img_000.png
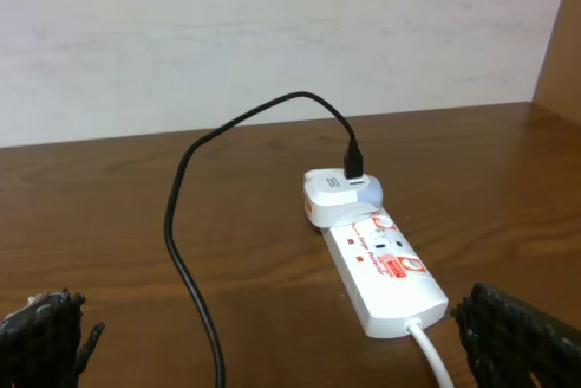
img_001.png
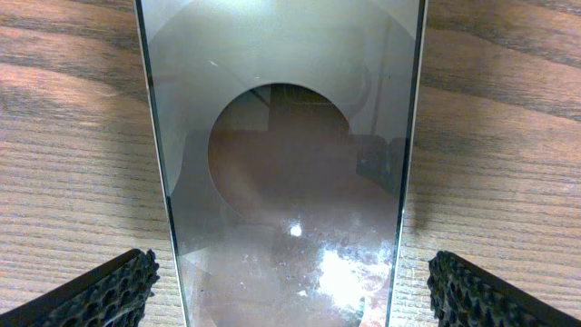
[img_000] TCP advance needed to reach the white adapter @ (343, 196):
23.2 cm
